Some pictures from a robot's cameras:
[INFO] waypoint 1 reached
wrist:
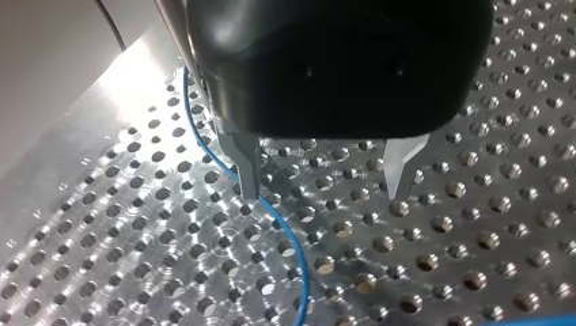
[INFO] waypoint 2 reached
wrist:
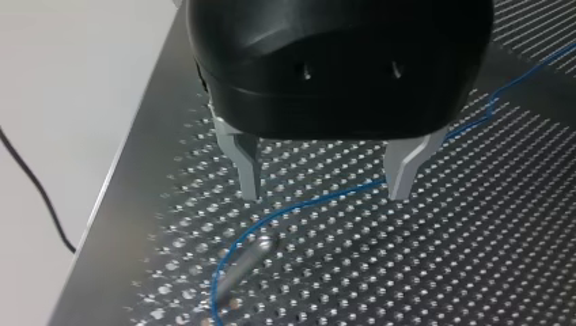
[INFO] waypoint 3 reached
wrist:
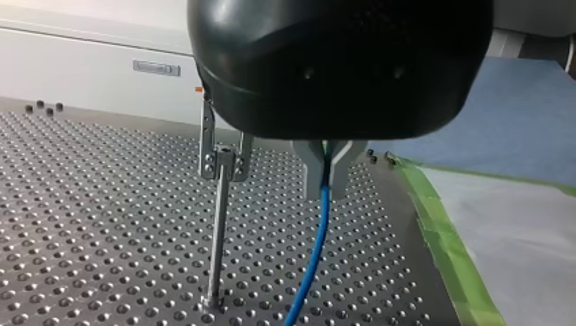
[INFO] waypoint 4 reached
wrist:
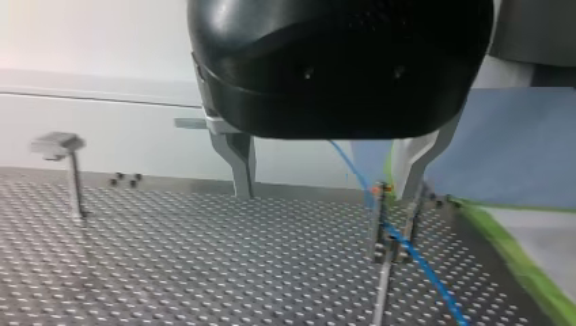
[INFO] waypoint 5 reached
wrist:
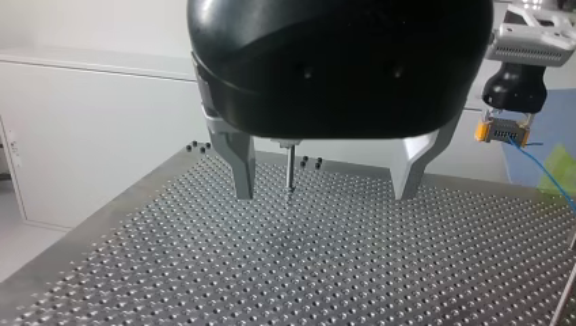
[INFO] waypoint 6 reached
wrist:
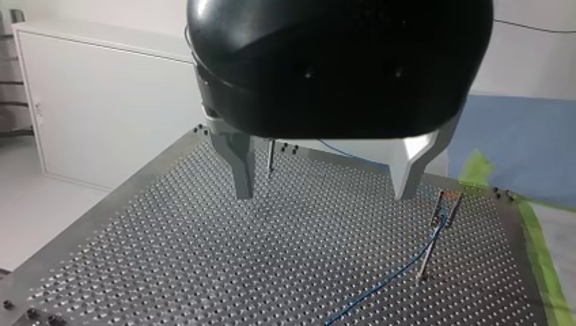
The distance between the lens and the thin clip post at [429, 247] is 67.0 cm.
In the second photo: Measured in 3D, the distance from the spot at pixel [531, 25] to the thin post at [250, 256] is 77.4 cm.
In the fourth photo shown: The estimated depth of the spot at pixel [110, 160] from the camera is 115.9 cm.
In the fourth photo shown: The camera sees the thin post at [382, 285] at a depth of 31.4 cm.
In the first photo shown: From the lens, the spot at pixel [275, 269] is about 19.2 cm away.
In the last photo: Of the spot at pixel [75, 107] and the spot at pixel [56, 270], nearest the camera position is the spot at pixel [56, 270].
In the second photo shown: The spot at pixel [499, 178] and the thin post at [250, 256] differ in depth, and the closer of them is the thin post at [250, 256].
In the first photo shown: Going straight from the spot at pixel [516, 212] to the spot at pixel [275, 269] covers 11.2 cm.
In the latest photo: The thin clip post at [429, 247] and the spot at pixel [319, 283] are 18.8 cm apart.
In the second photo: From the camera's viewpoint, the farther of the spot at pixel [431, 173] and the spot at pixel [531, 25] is the spot at pixel [531, 25].
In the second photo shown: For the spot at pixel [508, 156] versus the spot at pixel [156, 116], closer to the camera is the spot at pixel [156, 116].
